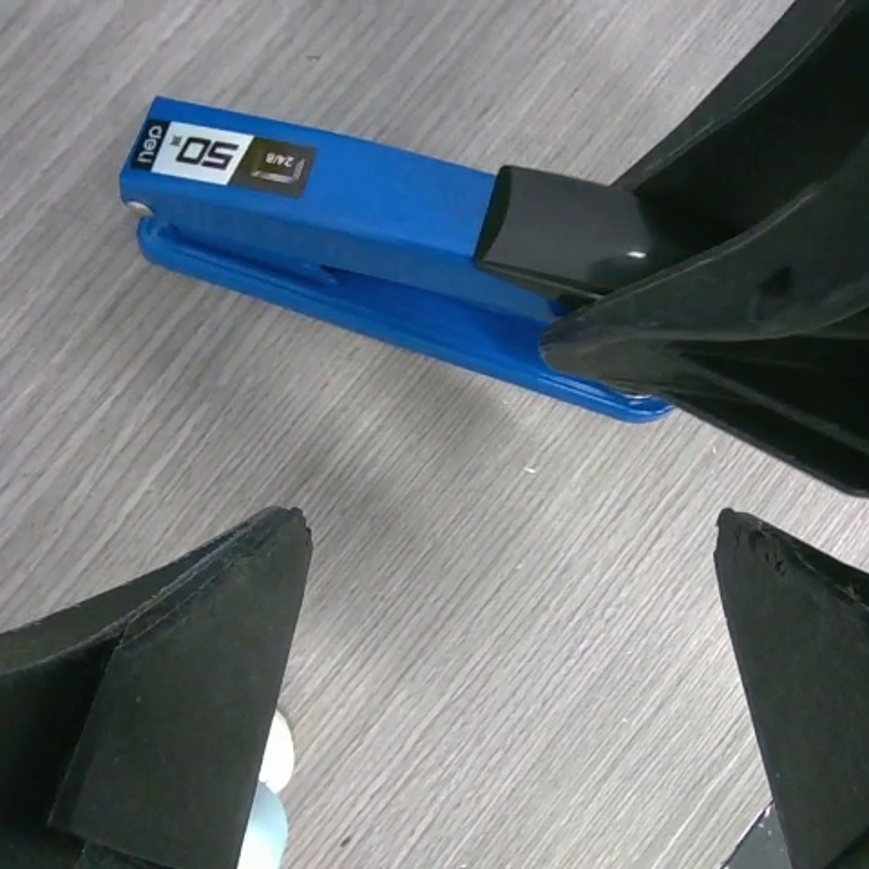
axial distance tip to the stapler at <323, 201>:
5.2 cm.
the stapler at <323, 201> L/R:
Left.
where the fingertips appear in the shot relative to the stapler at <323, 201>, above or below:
Below.
